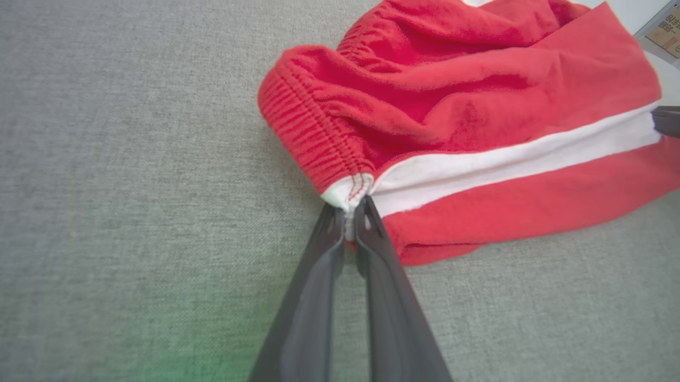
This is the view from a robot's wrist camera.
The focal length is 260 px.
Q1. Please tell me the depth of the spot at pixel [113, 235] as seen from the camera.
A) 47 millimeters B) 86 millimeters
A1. B

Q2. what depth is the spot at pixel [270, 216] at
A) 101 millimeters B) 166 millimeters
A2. A

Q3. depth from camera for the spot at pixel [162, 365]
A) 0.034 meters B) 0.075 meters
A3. B

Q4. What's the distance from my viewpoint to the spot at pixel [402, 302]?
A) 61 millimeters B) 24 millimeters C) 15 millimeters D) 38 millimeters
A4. A

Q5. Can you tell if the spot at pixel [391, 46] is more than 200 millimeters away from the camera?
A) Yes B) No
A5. B

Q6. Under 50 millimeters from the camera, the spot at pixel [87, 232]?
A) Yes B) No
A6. B

